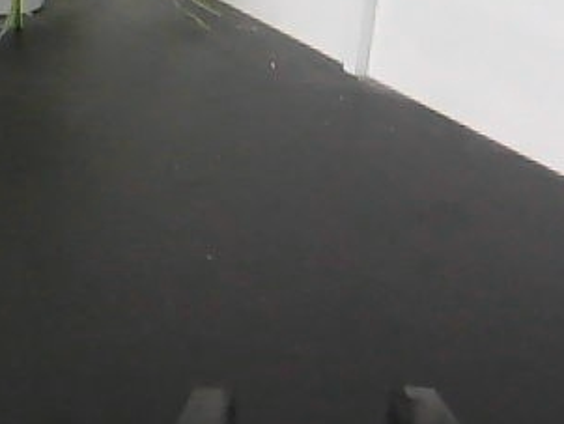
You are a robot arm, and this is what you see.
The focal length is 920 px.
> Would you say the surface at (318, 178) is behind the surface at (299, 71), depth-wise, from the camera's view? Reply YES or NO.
NO
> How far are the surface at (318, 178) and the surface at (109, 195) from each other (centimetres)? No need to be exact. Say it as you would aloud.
Sixteen centimetres
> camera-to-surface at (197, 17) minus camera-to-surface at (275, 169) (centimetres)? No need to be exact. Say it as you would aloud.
Forty-two centimetres
